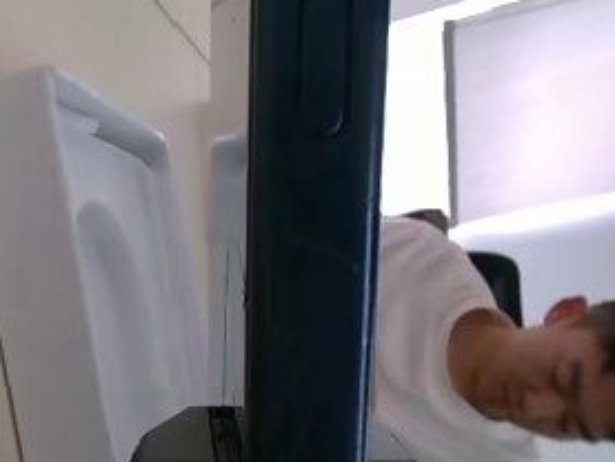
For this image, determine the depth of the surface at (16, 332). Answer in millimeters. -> 200 mm
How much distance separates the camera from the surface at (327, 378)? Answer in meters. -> 0.06 m
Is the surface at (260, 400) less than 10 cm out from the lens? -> Yes
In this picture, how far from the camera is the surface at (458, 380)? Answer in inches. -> 40 in
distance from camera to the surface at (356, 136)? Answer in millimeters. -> 65 mm
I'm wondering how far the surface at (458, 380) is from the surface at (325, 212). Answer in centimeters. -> 99 cm
